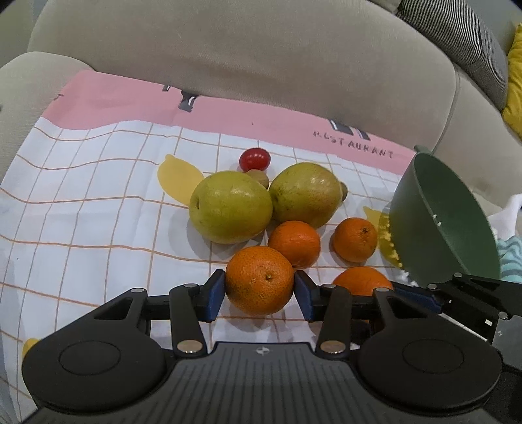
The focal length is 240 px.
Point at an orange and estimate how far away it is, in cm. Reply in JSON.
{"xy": [258, 274], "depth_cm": 12.9}
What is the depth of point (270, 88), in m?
0.374
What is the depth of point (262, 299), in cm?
12.7
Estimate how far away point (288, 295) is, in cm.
13.4
